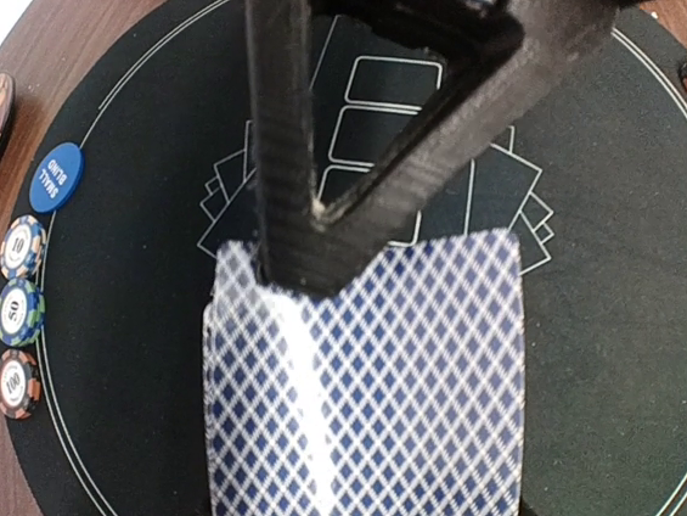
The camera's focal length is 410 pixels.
1. Tell me how far into the scene the point at x=343, y=100 sits, measured from the camera. A rough figure will do.
The z-distance from the camera to the point at x=343, y=100 is 20 cm.
2. Does the point at x=584, y=506 fall at a range of less than 20 cm from the camera?
Yes.
3. Camera-to-point at x=50, y=428 range? A rough figure will do.
In camera coordinates, the point at x=50, y=428 has a depth of 17 cm.
4. Please tell me the depth of the point at x=31, y=223 as seen from the camera. A rough figure will do.
The point at x=31, y=223 is at a depth of 20 cm.
5. Guess how far the point at x=524, y=147 is from the lens. A rough figure will do.
By my estimate, the point at x=524, y=147 is 17 cm from the camera.
